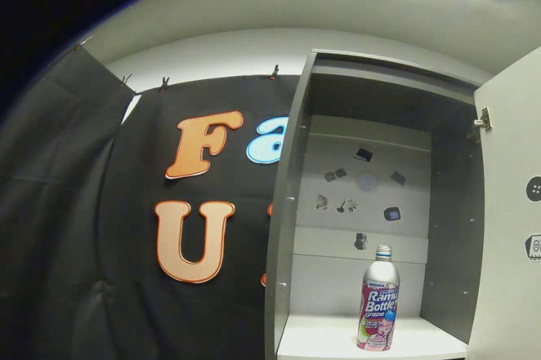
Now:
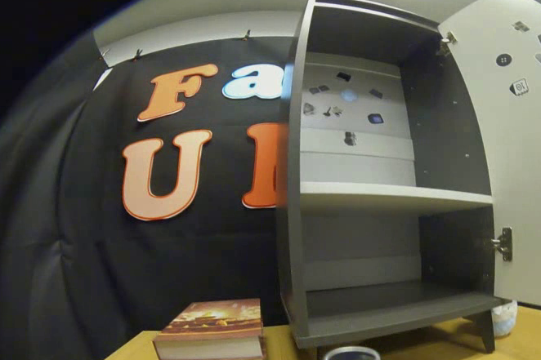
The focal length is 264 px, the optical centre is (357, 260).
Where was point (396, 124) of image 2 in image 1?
[415, 220]
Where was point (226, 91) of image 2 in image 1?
[250, 152]
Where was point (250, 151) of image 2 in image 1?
[266, 231]
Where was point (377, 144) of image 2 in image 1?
[389, 247]
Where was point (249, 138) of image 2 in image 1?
[268, 216]
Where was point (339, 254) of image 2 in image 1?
hidden
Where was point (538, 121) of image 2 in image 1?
[535, 303]
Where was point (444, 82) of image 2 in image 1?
[470, 181]
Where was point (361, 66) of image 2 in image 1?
[386, 137]
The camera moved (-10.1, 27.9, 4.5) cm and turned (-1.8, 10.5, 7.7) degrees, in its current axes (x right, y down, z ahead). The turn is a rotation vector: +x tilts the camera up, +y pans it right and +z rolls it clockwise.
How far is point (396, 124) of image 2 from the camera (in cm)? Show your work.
Same point in image 1: (415, 220)
Lens distortion: too large to triangulate
Depth by eye: about 64.0 cm
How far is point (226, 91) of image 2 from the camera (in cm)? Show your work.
Same point in image 1: (250, 152)
Lens distortion: too large to triangulate
Depth by eye: about 62.1 cm
